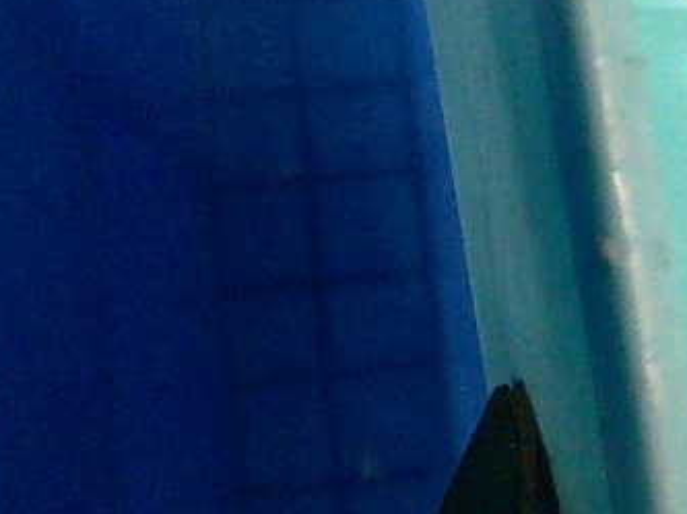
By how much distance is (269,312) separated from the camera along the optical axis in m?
0.24

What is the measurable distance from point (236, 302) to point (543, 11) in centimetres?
18.9

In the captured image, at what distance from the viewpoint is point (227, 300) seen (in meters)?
0.24

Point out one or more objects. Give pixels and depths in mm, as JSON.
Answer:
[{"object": "darker blue ribbed crate", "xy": [281, 345], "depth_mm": 240}]

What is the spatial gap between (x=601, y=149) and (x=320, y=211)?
18.9cm

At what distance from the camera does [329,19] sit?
0.820 ft

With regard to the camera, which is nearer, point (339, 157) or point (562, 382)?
point (562, 382)

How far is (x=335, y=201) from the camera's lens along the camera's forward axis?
0.24 m

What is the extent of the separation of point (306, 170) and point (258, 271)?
3.2 centimetres

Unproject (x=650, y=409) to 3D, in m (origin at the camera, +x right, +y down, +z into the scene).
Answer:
(0.022, 0.011, 0.057)

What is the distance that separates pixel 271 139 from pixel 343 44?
0.04 meters

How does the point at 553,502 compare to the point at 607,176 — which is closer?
the point at 607,176

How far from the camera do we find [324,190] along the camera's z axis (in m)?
0.24

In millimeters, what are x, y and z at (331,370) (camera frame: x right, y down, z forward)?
(-3, 32, 238)

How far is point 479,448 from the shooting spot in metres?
0.09

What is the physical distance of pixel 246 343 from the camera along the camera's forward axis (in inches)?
9.48

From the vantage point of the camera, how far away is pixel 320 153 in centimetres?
24.6

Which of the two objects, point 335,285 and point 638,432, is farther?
point 335,285
